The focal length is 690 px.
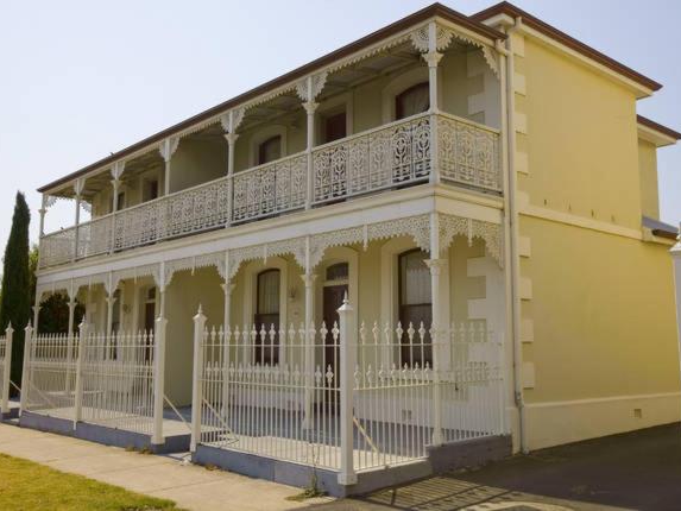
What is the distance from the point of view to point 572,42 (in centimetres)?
1298

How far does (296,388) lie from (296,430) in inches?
46.8

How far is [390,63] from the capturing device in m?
12.8

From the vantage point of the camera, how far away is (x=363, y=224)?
36.7ft

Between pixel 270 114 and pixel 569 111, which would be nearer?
pixel 569 111

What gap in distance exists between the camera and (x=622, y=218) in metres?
14.0

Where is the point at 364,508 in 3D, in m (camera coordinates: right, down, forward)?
(0.25, 2.63, 7.19)

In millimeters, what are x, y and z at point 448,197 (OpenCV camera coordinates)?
(1604, -855, 10258)

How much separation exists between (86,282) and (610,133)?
1407cm

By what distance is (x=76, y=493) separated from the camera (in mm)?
7778

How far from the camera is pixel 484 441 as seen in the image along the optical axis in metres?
9.75

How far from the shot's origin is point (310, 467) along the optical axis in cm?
807

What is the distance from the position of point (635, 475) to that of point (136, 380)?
296 inches

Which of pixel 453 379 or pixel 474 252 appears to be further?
pixel 474 252

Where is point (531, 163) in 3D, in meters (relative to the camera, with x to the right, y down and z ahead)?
(3.31, -1.59, 11.97)

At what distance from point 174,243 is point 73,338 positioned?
3.68 meters

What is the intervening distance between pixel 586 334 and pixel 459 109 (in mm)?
4639

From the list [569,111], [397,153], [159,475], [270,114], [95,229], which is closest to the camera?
[159,475]

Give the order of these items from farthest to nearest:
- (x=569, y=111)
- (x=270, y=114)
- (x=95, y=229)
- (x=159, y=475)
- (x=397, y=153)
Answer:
(x=95, y=229), (x=270, y=114), (x=569, y=111), (x=397, y=153), (x=159, y=475)

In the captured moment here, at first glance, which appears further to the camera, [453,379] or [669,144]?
[669,144]

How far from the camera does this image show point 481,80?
11.9m

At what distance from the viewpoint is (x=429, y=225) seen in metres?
10.1

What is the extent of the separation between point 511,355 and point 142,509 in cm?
613
